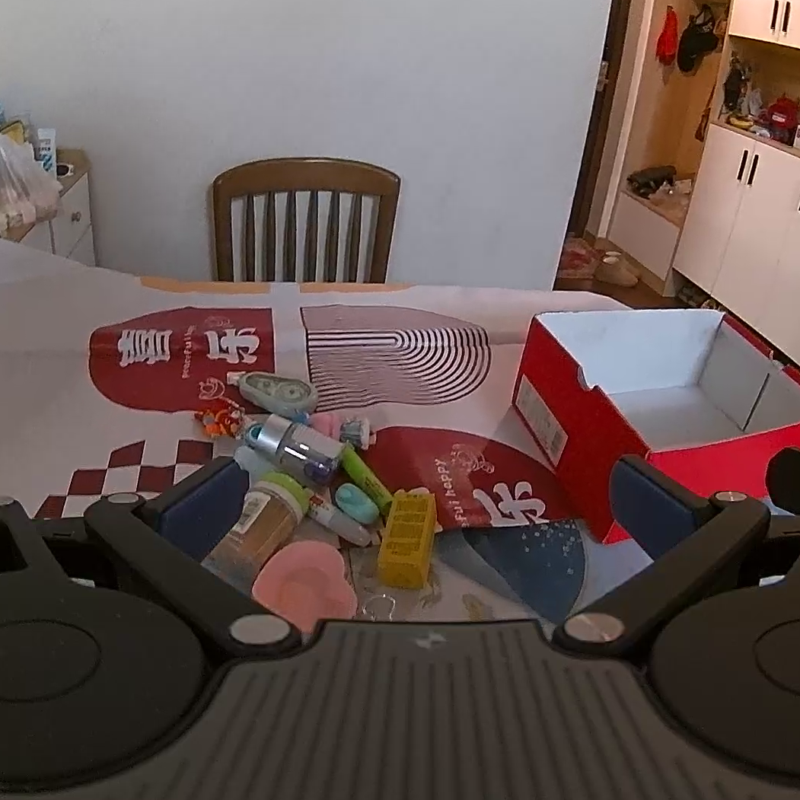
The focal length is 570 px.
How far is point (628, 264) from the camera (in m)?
2.97
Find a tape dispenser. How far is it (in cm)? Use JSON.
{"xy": [275, 390], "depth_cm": 53.2}
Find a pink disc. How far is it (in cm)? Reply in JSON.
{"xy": [304, 579], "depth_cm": 35.4}
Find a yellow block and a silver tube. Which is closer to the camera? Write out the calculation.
Yellow block: pixel (406, 526), depth ≈ 38.9 cm
Silver tube: pixel (293, 441), depth ≈ 43.2 cm
Depths: 38.9 < 43.2
Answer: yellow block
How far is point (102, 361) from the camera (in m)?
0.54
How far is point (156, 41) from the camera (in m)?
1.05
